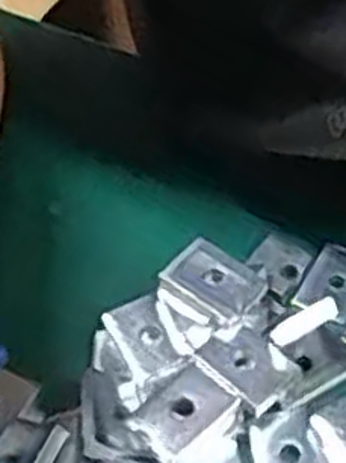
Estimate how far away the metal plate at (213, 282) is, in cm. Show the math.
Opposite edges: (184, 249), (248, 314)
Physical size ≈ 2.8 cm
Size in pixels = √((248 - 184)² + (314 - 249)²) = 91 px
Focal length ≈ 1010 px
Depth = focal length · physical size / size in pixels = 1010 · 2.8 / 91 = 31.1 cm
